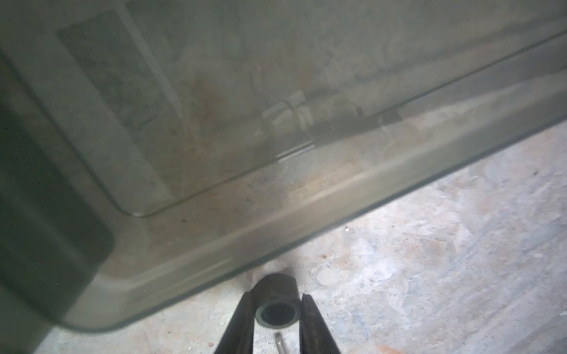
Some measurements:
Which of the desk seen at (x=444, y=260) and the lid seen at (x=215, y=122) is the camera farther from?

the desk

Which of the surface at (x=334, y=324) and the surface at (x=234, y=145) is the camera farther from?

the surface at (x=334, y=324)

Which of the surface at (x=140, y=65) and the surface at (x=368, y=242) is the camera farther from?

the surface at (x=368, y=242)

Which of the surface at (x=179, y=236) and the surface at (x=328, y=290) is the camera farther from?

the surface at (x=328, y=290)

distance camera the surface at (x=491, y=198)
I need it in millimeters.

92 millimetres

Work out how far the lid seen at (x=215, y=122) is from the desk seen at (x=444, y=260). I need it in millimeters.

131 millimetres

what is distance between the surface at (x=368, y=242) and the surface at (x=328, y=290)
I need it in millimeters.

33 millimetres

